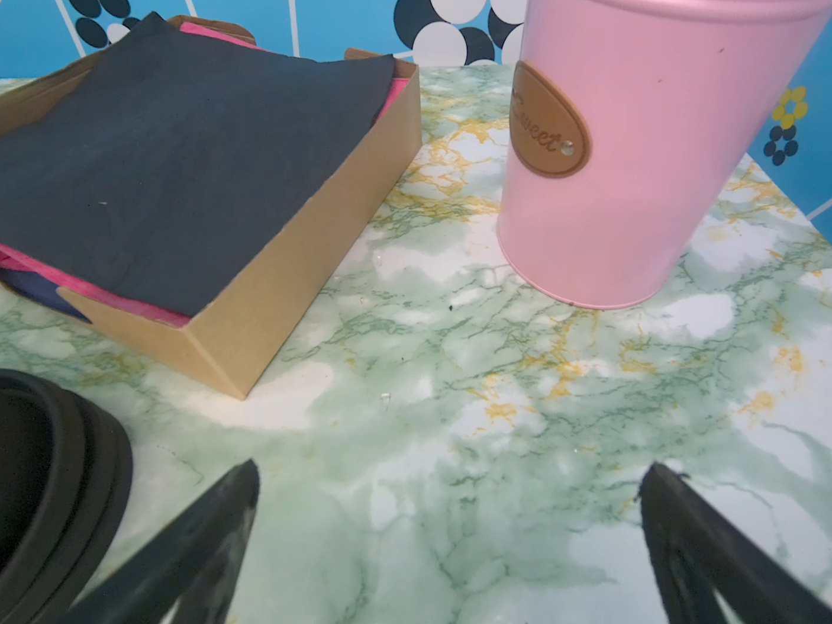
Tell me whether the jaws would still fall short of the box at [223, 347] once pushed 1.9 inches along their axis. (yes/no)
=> yes
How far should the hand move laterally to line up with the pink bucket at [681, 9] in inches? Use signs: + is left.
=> -2.7
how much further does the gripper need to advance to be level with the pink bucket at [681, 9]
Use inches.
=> 2.7
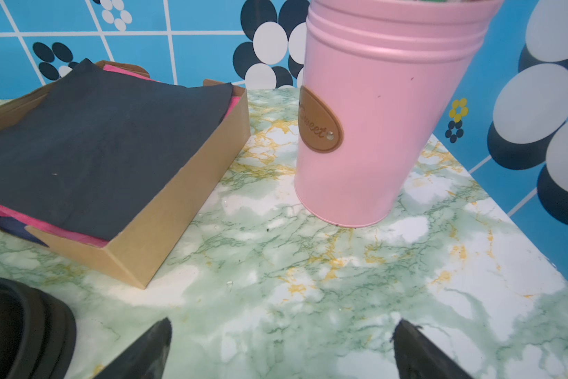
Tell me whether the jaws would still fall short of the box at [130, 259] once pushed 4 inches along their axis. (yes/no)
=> no
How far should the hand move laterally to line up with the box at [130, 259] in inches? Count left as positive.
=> +3.8
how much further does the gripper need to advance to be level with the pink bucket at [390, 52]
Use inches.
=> 2.8
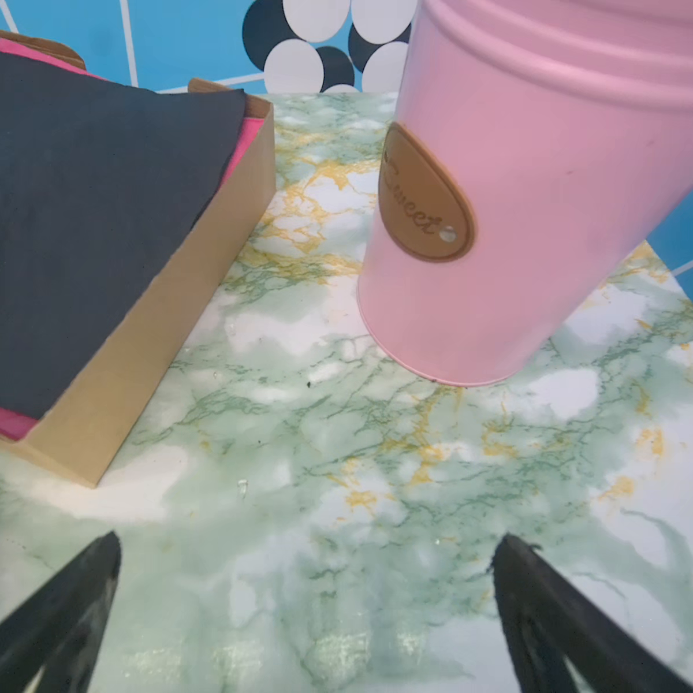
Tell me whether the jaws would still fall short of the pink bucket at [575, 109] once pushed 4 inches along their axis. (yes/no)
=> no
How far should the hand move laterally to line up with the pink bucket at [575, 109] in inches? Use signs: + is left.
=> -2.6
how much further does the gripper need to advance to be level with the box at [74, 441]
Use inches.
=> 1.9
